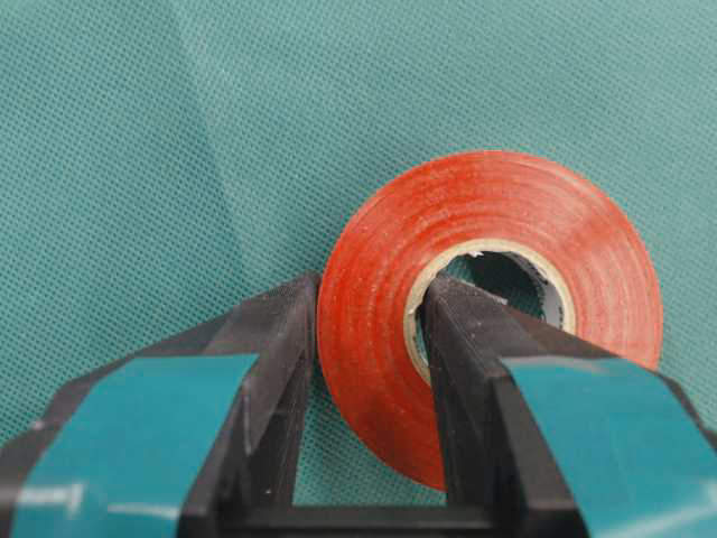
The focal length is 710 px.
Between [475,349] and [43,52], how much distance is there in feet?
0.413

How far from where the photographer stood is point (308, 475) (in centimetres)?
16.8

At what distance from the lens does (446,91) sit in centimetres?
16.6

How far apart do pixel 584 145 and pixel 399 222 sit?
5.4 centimetres

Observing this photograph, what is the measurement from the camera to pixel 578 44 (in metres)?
0.165

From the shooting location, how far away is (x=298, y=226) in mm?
167

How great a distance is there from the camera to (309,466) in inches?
6.63

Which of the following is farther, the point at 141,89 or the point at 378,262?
the point at 141,89

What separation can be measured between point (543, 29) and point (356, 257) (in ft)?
0.236

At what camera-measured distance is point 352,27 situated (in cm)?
16.5

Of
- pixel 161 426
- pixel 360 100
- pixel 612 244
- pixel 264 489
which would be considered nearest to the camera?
pixel 161 426

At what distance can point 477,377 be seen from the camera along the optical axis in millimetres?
97

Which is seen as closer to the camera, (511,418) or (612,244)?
(511,418)

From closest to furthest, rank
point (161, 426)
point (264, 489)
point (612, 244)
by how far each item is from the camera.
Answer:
point (161, 426), point (264, 489), point (612, 244)

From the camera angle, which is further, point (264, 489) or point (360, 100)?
point (360, 100)

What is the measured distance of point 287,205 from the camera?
0.167m

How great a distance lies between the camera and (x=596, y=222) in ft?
0.455

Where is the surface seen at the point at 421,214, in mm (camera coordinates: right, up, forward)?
(15, 10, 141)

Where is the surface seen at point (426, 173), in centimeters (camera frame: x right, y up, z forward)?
(1.6, 1.8, 14.1)

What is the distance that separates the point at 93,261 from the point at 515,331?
0.102 meters

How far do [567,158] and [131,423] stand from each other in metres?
0.121

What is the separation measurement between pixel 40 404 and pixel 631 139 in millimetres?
151

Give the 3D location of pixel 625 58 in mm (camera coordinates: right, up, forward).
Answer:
(64, 48, 165)
